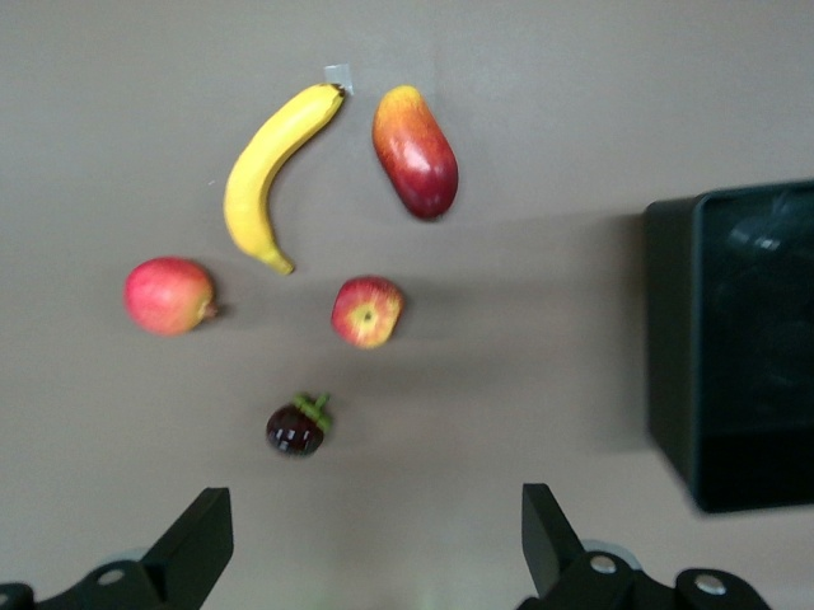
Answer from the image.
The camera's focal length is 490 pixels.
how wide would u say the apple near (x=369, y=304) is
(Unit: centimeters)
6.0 cm
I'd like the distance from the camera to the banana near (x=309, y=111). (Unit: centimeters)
44.9 cm
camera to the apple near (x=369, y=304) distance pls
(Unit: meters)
0.466 m
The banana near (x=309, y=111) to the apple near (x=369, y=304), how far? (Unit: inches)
7.3 in
